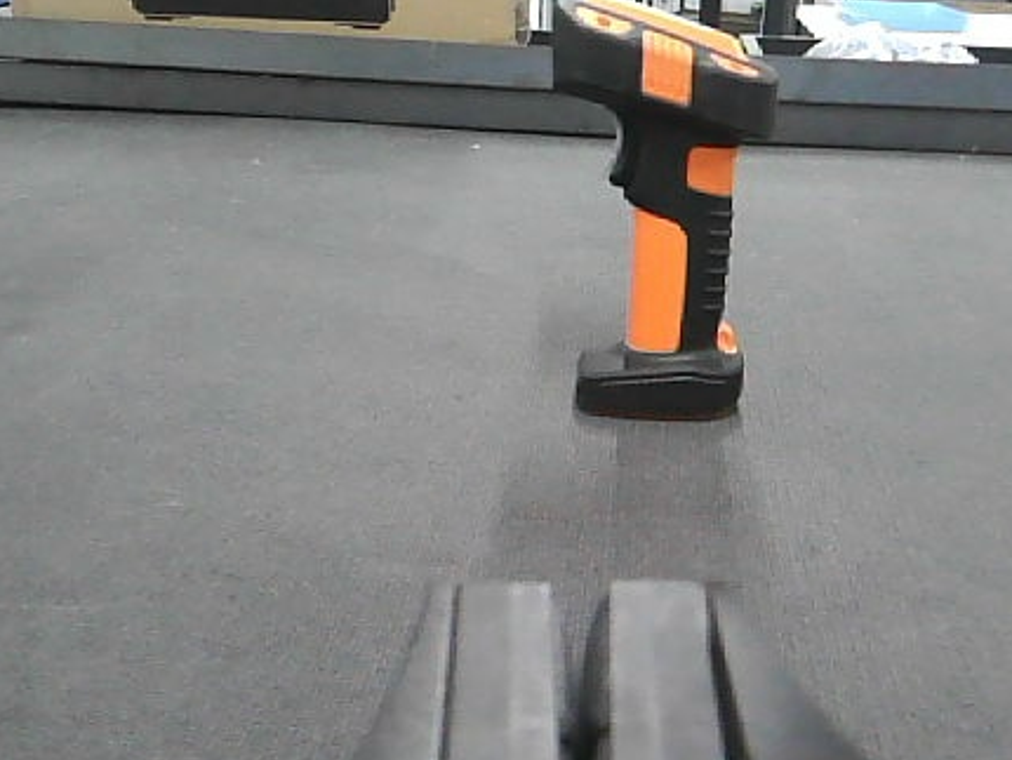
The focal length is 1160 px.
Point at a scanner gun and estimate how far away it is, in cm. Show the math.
Position in the image: (660, 215)
Edges: (641, 416), (668, 15)
Apparent size = √((668 − 641)² + (416 − 15)²) = 402 px
True size ≈ 17.6 cm
Depth = focal length × true size ÷ apparent size = 1160 × 17.6 ÷ 402 = 50.8 cm
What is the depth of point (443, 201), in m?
0.864
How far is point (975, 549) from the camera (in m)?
0.440
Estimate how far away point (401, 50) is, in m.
1.080
